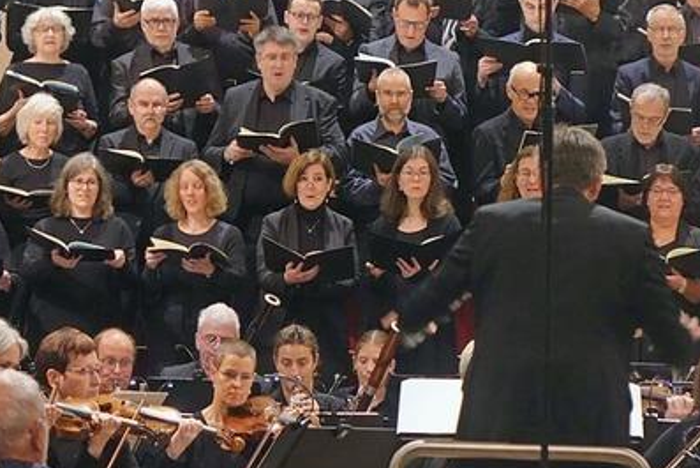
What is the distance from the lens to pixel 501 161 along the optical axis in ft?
53.7

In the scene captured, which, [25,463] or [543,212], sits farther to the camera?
[25,463]

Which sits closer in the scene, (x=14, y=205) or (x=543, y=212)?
(x=543, y=212)

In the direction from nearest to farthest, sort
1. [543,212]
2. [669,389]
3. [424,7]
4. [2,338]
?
[543,212] < [2,338] < [669,389] < [424,7]

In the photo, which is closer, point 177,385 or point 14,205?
point 177,385

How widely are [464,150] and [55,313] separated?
2487 mm

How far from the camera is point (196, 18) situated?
17060mm

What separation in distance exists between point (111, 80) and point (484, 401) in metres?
8.20

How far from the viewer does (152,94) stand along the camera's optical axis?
16.0m

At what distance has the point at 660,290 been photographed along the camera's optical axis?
8.94 m

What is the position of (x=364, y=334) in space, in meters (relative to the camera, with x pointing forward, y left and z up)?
(14.37, -0.05, -0.34)

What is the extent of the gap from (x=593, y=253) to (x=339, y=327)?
637 centimetres

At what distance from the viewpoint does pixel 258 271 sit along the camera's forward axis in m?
15.2

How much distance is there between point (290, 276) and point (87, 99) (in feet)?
6.58

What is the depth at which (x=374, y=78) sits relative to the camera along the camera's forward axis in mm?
16474

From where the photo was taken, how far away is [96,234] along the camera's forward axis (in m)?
15.2

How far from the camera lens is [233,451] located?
480 inches

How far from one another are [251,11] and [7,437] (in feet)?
29.0

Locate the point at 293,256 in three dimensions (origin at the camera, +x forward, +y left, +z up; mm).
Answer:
(14822, 198, -80)

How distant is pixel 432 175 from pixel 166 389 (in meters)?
2.28

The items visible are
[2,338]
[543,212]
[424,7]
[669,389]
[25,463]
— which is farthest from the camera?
[424,7]

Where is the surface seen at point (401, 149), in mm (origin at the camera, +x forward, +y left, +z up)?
(15362, -186, 308)

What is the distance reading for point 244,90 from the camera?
54.3ft
